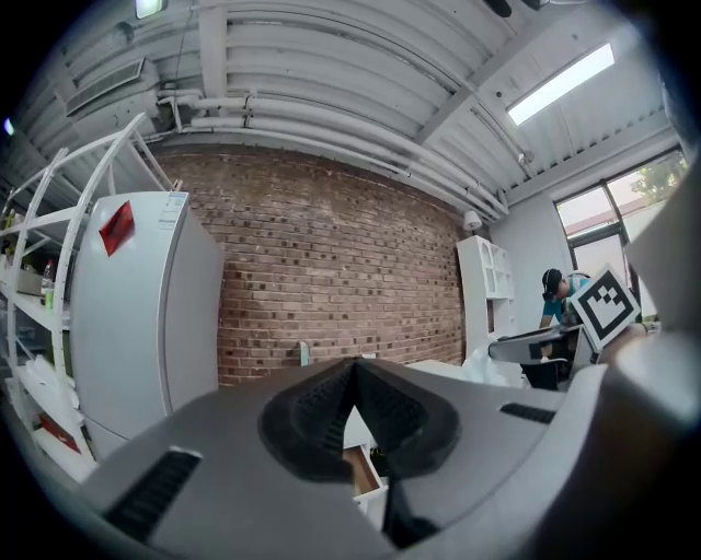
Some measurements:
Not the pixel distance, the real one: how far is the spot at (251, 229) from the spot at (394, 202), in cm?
around 124.5 cm
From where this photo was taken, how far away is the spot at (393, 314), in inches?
around 48.7 in
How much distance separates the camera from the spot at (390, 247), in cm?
around 133.8 cm
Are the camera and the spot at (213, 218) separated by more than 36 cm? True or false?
true
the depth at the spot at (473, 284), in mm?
around 1423 mm
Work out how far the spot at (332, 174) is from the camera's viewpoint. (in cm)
around 125.6 cm
